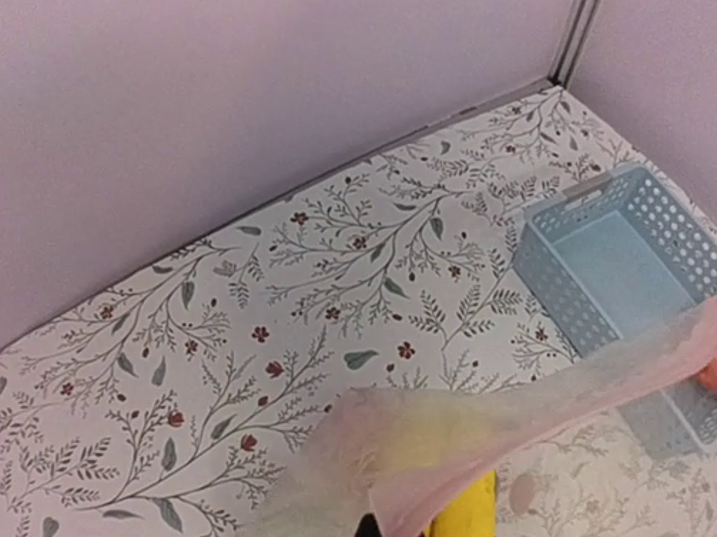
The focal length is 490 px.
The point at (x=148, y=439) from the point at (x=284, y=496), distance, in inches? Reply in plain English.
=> Going straight from the point at (x=148, y=439) to the point at (x=284, y=496) covers 5.4 in.
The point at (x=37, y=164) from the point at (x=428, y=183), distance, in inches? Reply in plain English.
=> Going straight from the point at (x=37, y=164) to the point at (x=428, y=183) covers 16.8 in.
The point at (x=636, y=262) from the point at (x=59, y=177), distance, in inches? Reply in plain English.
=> Going straight from the point at (x=636, y=262) to the point at (x=59, y=177) covers 24.6 in.
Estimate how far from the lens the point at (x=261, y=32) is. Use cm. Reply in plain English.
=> The point at (x=261, y=32) has a depth from the camera of 39.5 cm.
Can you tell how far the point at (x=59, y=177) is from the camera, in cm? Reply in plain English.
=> From the lens, the point at (x=59, y=177) is about 36.9 cm away.
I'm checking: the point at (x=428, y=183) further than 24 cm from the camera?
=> yes
